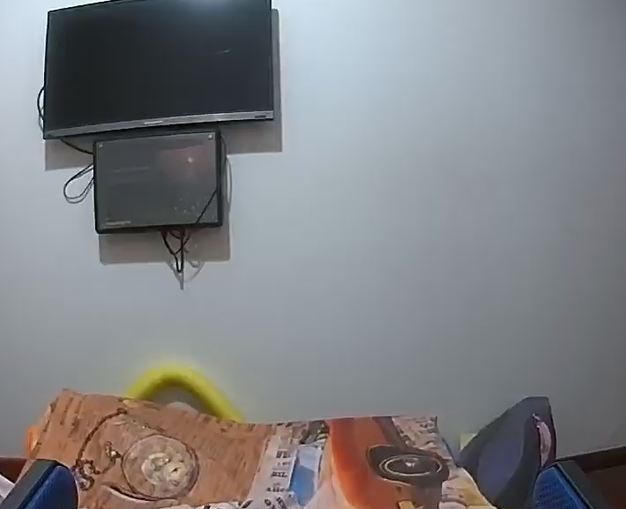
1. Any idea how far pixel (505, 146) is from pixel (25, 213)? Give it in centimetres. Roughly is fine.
160 centimeters
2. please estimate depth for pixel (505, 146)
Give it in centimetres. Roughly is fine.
172 centimeters
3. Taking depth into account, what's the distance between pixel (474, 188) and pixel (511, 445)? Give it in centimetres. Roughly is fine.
82 centimeters
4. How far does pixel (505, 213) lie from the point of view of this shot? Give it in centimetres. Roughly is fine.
173 centimeters
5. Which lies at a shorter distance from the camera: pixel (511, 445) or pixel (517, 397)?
pixel (511, 445)
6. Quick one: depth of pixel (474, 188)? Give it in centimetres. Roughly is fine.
172 centimeters
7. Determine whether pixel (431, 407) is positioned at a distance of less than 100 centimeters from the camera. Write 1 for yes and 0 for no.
0
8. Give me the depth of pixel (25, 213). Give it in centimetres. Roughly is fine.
161 centimeters
